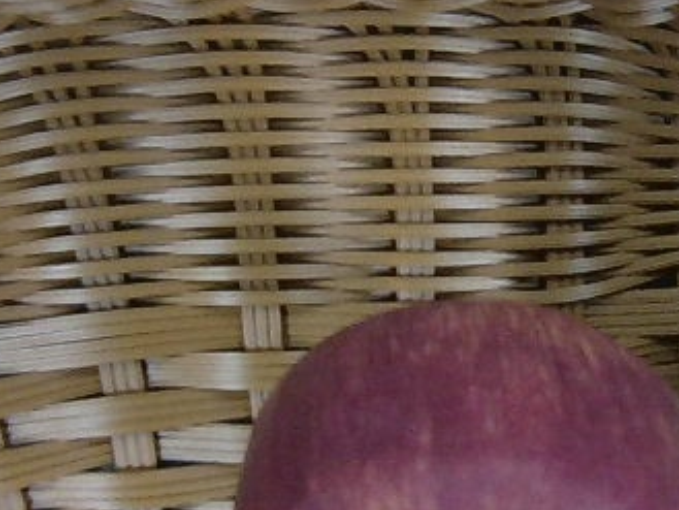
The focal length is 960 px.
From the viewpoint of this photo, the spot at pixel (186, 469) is 8.3 inches away.
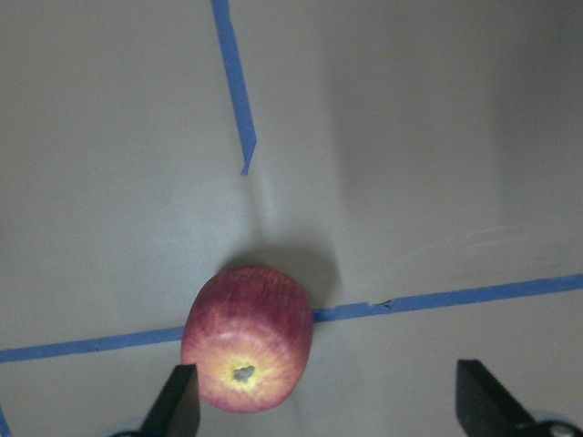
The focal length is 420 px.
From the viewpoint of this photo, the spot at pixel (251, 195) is 10.3 inches away.
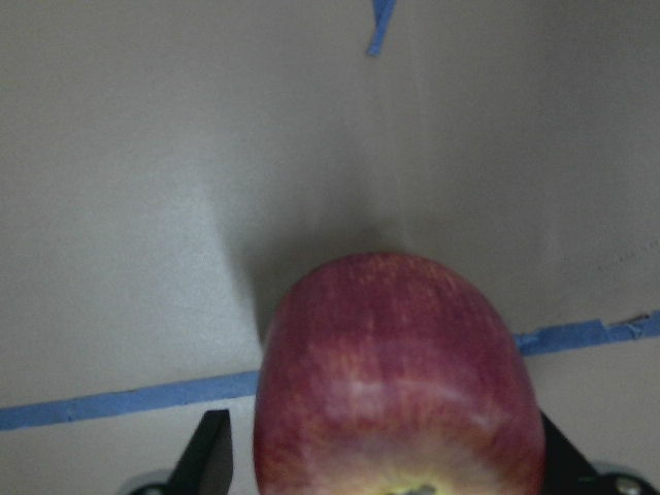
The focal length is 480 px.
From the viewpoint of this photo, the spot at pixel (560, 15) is 5.1 inches away.
